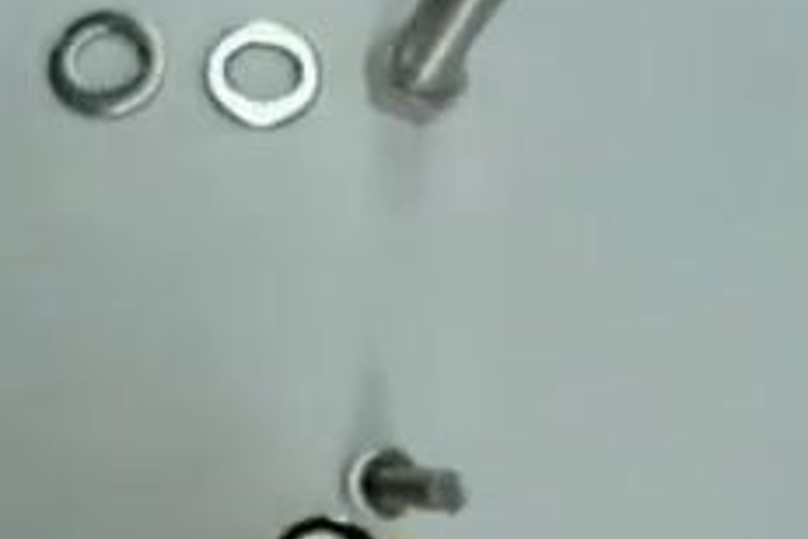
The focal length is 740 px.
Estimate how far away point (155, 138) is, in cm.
21.7
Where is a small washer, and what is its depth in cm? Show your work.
Pixel: (264, 36)
Edges: (208, 75), (320, 75)
Apparent size = 320 − 208 = 112 px
True size ≈ 3.5 cm
Distance = focal length × true size / apparent size = 740 × 3.5 / 112 = 23.1 cm
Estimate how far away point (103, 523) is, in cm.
18.4
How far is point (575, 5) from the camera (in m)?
0.258
